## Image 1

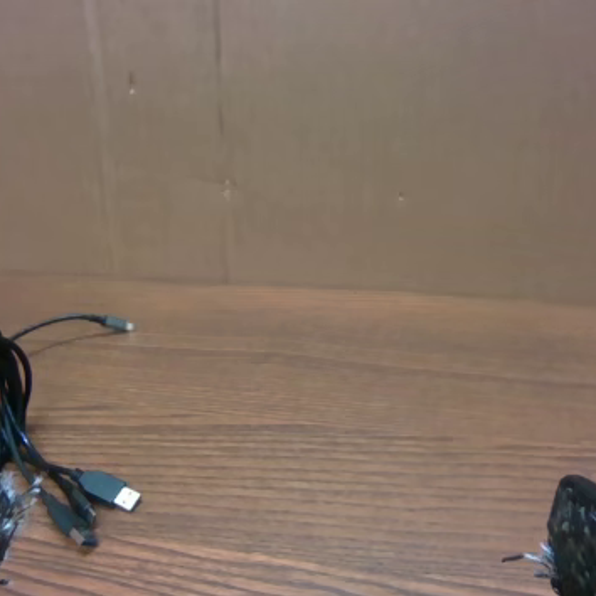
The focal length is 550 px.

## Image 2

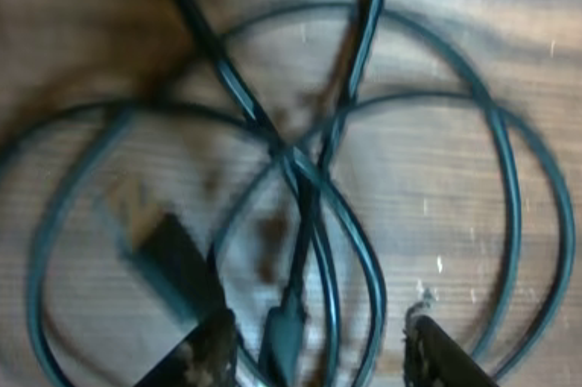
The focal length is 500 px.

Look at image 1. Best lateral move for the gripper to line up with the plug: left.
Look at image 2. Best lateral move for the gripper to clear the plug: right.
